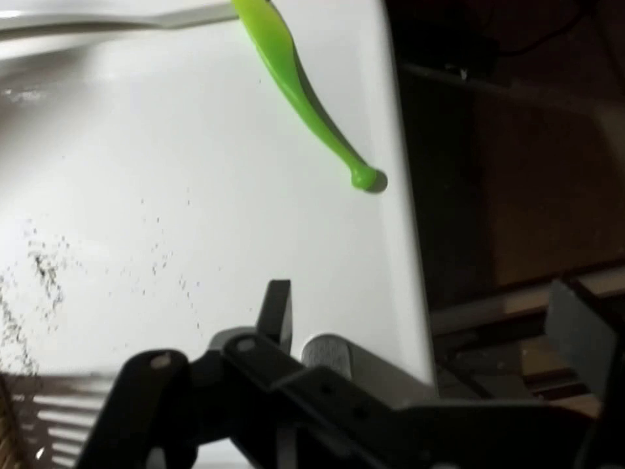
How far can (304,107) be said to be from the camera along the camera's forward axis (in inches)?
13.46

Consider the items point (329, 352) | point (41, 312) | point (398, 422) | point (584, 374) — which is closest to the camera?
point (398, 422)

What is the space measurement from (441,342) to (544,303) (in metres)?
0.294

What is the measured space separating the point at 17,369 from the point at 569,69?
131.8cm

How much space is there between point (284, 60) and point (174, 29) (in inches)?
3.48

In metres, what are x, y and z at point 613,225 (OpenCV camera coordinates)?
(0.794, -0.025, 1.236)

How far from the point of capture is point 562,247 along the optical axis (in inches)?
49.24

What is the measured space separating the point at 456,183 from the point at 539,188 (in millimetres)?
217

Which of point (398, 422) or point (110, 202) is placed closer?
point (398, 422)

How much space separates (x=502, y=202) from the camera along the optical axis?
1255 mm

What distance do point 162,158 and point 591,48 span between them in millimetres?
1237

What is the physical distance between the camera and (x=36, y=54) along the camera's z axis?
36.3cm

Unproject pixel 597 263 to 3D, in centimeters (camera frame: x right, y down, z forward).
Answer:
(75.9, 7.8, 124.8)

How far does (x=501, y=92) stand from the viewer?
4.032ft

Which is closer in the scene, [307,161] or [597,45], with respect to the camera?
[307,161]

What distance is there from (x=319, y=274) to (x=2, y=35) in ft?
0.960

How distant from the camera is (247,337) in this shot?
118mm

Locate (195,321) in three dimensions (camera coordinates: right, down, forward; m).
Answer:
(-0.091, 0.068, 0.378)

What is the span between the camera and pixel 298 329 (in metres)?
0.374

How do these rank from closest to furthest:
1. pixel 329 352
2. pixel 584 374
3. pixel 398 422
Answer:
pixel 398 422
pixel 584 374
pixel 329 352

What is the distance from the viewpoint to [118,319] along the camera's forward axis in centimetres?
38.2

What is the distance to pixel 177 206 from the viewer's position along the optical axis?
1.207 ft
